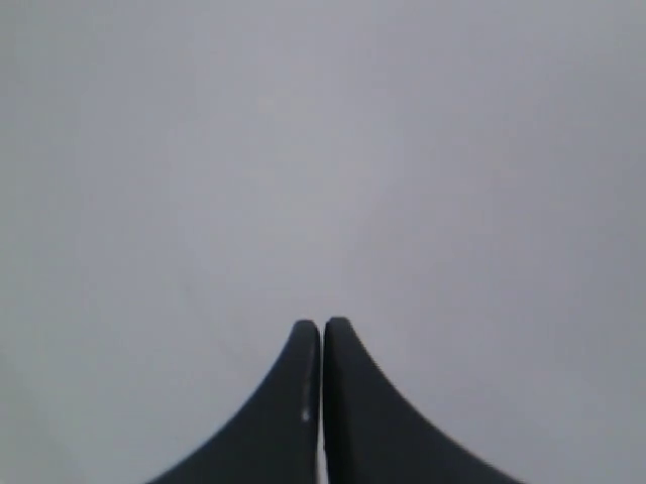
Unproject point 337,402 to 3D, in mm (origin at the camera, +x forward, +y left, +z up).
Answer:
(82, -3, -30)

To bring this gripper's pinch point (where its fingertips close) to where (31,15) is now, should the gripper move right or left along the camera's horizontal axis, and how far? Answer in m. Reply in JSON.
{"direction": "left", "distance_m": 0.223}

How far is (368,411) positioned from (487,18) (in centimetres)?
35.1

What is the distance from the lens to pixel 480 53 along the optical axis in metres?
0.35

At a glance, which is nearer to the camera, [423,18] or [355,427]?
[355,427]

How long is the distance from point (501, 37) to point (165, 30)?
0.25m

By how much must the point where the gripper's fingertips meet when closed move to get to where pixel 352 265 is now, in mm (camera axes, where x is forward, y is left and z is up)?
(210, -22, 2)

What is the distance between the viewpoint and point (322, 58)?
364 millimetres

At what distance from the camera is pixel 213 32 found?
1.227ft

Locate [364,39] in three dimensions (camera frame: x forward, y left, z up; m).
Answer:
(0.364, -0.032, 0.132)

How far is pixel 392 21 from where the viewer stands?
0.36m

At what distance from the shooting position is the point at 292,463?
63 mm

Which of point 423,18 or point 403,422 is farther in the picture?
point 423,18

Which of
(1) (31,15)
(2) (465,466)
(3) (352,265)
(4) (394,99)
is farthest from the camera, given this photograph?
(1) (31,15)

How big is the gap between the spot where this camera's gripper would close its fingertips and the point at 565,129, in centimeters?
29.0

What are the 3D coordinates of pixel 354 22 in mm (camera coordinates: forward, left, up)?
(367, -25, 146)

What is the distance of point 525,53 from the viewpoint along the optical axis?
0.35 meters

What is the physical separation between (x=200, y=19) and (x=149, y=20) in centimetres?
3.9

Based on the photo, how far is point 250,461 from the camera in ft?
0.21

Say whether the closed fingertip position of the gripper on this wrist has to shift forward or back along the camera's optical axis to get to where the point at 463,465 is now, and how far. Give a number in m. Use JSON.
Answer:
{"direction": "back", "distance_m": 0.057}

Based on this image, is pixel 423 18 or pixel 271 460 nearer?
pixel 271 460

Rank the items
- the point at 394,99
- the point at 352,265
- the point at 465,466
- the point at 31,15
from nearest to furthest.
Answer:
the point at 465,466 → the point at 352,265 → the point at 394,99 → the point at 31,15

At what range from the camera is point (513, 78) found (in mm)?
349

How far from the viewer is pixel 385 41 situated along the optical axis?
0.36 m

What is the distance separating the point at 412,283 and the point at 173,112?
21.0 cm

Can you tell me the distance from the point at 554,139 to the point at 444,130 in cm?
7.3

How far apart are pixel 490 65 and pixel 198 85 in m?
0.21
